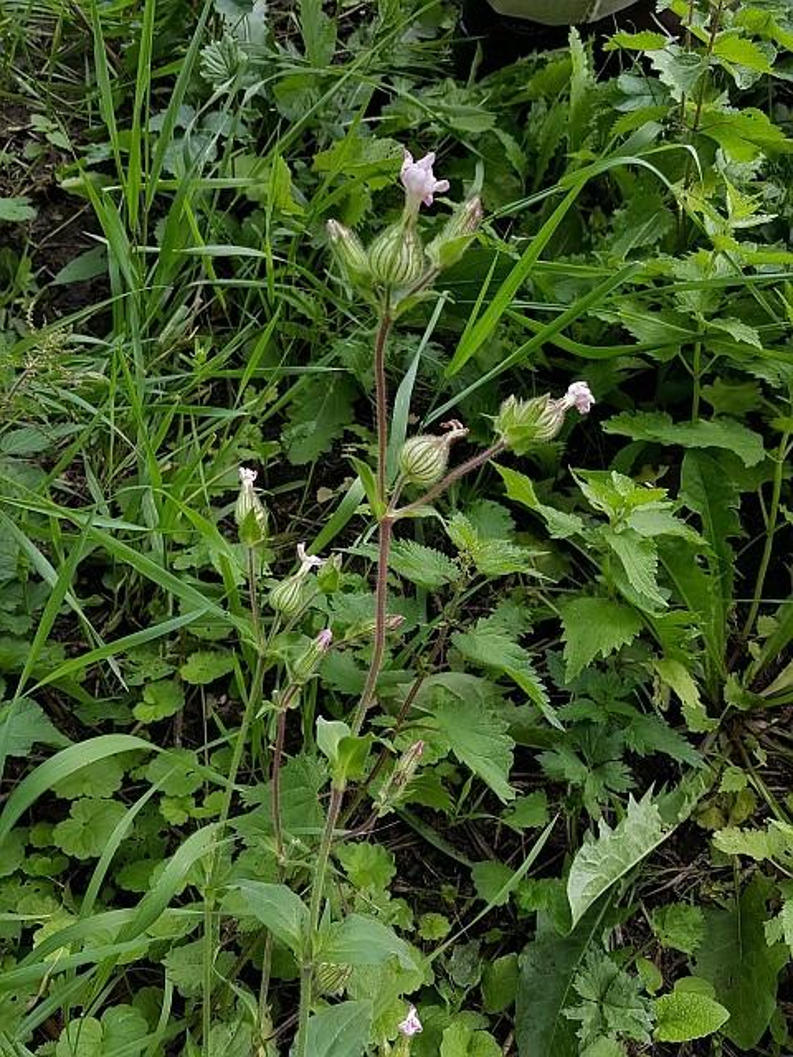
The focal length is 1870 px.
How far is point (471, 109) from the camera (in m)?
1.019
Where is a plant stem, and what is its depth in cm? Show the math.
Location: (382, 400)
Edges: (382, 499), (387, 306)
Size in pixels = √((387 - 382)² + (499 - 306)²) = 193 px
Actual size ≈ 6.0 cm
Distance = focal length × actual size / size in pixels = 1870 × 6.0 / 193 = 58.1 cm
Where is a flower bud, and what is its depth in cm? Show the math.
Location: (539, 417)
Edges: (499, 435), (590, 393)
Size in pixels = √((590 - 499)² + (435 - 393)²) = 100 px
Actual size ≈ 3.4 cm
Distance = focal length × actual size / size in pixels = 1870 × 3.4 / 100 = 63.6 cm
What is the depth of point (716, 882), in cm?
82.8
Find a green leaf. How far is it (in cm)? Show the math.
Location: (742, 963)
Edges: (745, 1049), (749, 882)
Size in pixels = √((749 - 745)² + (1049 - 882)²) = 167 px
Actual size ≈ 7.1 cm
Distance = focal length × actual size / size in pixels = 1870 × 7.1 / 167 = 79.5 cm
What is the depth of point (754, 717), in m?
0.880
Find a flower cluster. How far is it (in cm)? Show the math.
Location: (403, 240)
Edges: (354, 286), (478, 199)
Size in pixels = √((478 - 354)² + (286 - 199)²) = 151 px
Actual size ≈ 4.6 cm
Distance = focal length × actual size / size in pixels = 1870 × 4.6 / 151 = 57.0 cm
